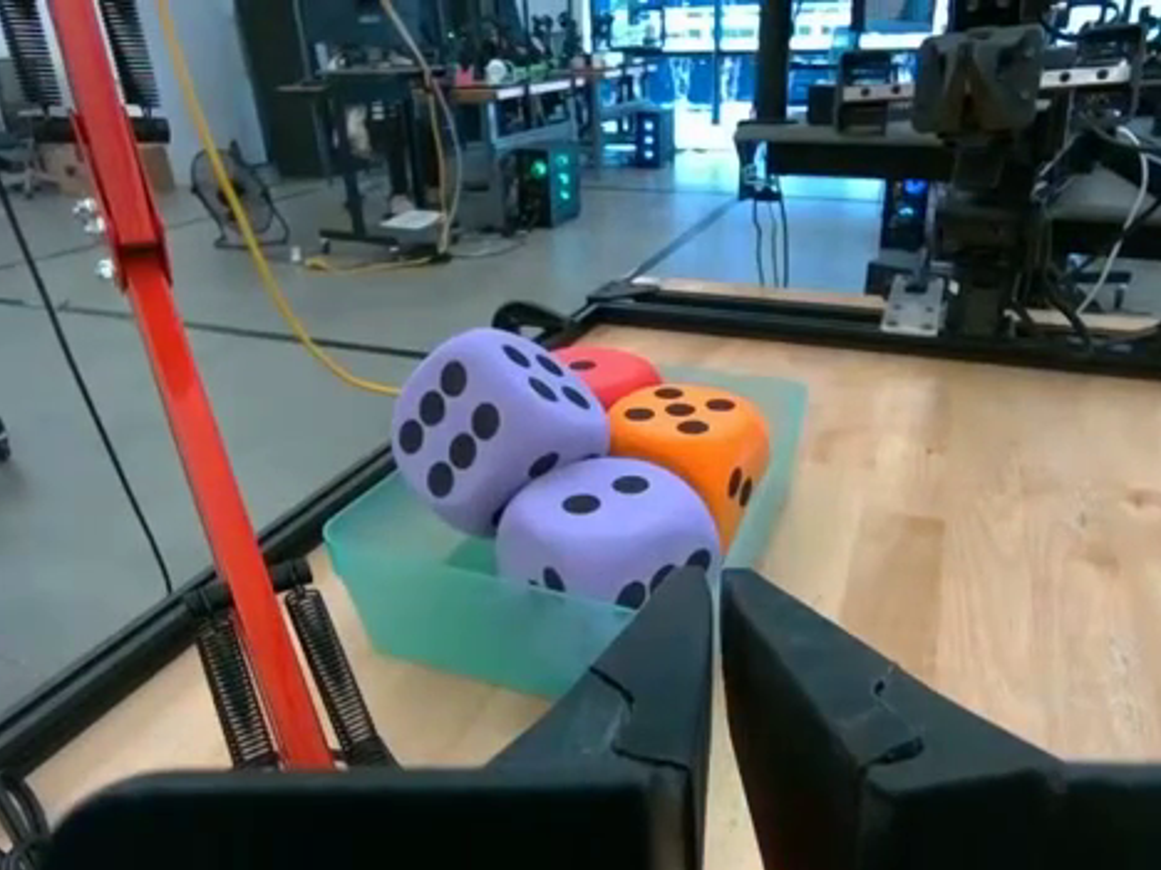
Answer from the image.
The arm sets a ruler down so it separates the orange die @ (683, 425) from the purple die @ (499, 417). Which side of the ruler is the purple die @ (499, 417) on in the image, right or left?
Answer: left
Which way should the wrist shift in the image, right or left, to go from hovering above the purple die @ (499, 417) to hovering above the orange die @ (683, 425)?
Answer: right
